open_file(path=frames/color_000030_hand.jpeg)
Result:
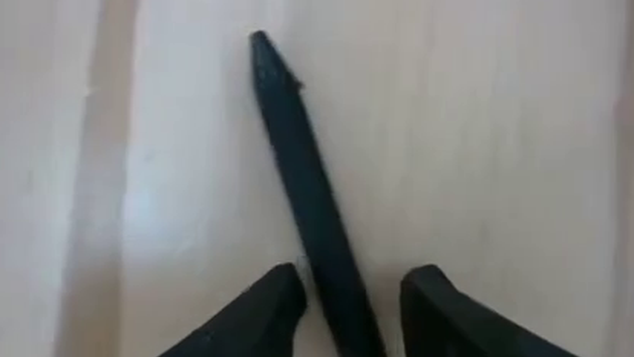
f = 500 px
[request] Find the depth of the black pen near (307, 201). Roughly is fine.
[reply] Maybe 4 inches.
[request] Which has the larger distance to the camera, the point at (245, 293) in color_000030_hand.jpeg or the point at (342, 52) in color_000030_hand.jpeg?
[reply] The farther one is the point at (342, 52) in color_000030_hand.jpeg.
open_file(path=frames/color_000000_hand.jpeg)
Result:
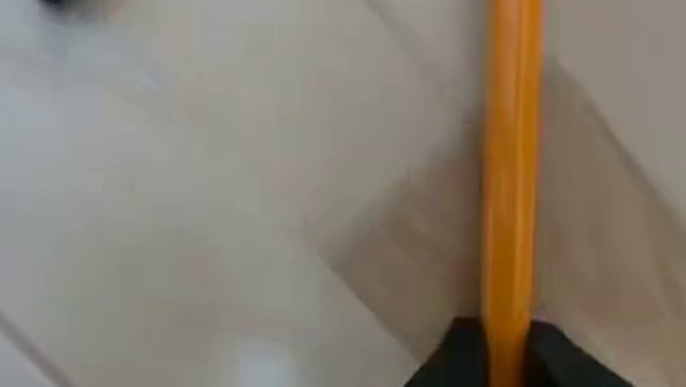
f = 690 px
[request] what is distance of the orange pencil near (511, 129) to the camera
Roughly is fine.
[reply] Somewhere near 3 inches.
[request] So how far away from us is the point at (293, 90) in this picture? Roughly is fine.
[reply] The depth is 3 inches.
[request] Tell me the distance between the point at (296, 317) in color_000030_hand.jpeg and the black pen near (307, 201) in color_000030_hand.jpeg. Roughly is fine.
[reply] Best guess: 1 inch.
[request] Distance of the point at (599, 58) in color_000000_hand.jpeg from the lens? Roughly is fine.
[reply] About 3 inches from the camera.
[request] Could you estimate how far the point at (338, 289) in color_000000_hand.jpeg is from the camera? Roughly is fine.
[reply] 3 inches from the camera.
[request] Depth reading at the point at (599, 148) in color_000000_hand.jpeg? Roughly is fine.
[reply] Around 3 inches.
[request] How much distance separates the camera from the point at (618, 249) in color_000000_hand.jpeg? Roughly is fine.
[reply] Estimated at 3 inches.
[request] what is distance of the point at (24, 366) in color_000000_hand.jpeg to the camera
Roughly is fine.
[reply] Somewhere near 3 inches.
